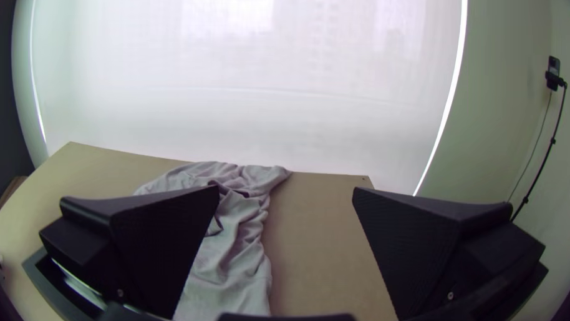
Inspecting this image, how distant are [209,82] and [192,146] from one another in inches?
8.16

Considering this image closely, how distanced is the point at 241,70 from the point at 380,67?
36.3cm

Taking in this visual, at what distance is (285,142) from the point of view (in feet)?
1.968

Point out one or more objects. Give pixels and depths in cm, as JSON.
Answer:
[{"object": "t-shirt", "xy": [234, 270], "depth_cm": 31.0}]

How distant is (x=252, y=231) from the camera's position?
371 millimetres

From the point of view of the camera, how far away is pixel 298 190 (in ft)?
1.738

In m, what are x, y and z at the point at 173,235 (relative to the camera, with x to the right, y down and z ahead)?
(-0.040, 0.028, 0.067)

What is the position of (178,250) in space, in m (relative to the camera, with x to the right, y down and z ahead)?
(-0.040, 0.035, 0.069)

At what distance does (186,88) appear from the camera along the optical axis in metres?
0.519

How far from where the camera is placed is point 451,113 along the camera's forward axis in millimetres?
544

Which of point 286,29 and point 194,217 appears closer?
point 194,217

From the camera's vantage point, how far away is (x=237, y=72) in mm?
501

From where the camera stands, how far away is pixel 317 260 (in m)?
0.362

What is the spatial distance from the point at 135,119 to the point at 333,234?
2.159 feet

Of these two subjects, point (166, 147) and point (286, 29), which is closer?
point (286, 29)

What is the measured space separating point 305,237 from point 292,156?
0.896 feet

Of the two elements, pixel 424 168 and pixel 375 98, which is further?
pixel 424 168

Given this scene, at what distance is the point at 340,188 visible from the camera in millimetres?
545
